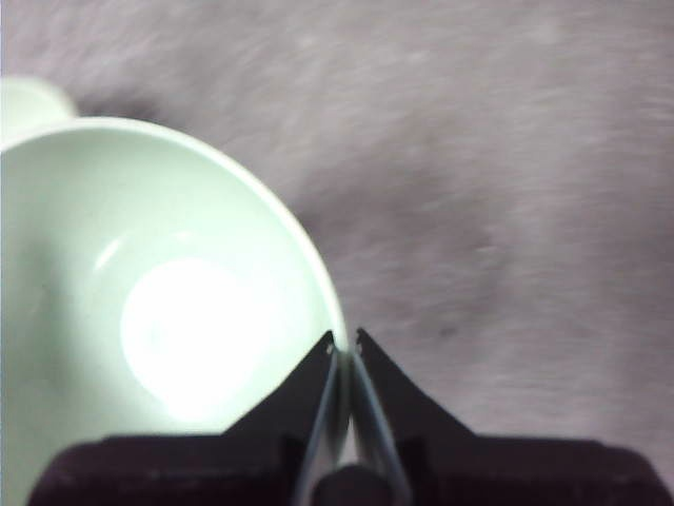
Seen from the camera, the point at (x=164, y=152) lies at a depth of 138 millimeters.
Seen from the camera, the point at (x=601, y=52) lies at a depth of 266 millimeters.
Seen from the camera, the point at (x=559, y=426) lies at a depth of 220 millimeters.
